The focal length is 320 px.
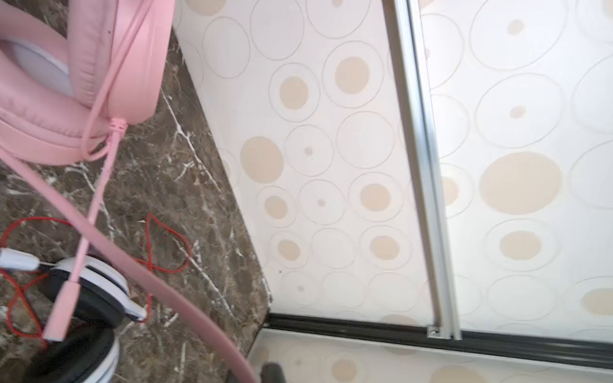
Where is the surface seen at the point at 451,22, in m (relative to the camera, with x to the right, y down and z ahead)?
(0.203, -0.228, 0.513)

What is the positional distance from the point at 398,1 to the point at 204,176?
0.442 m

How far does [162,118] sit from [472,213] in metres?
0.583

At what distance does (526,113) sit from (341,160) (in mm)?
285

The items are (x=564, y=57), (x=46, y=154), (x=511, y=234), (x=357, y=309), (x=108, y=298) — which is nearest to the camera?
(x=46, y=154)

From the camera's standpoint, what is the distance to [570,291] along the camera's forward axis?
0.642 meters

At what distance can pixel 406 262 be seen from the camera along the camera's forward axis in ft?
2.327

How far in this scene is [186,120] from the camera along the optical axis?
620mm

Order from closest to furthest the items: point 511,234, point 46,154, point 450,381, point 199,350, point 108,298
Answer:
1. point 46,154
2. point 108,298
3. point 199,350
4. point 511,234
5. point 450,381

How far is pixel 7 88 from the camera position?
0.147 m

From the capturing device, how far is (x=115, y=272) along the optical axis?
34.8 cm

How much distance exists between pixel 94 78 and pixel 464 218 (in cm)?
62.5

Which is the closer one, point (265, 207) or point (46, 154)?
point (46, 154)

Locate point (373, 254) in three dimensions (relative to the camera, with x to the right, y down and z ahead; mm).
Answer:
(138, 131, 727)

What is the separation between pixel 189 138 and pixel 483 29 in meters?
0.510

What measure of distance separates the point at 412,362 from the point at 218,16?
0.774 metres

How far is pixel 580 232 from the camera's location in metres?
0.593

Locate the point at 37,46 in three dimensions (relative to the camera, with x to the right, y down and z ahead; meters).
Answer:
(-0.163, -0.083, 0.172)

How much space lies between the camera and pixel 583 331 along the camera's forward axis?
26.27 inches

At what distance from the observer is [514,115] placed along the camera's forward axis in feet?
1.786

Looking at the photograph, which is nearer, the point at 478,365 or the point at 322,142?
the point at 322,142

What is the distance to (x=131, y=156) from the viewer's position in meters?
0.487

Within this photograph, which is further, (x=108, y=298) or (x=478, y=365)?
(x=478, y=365)
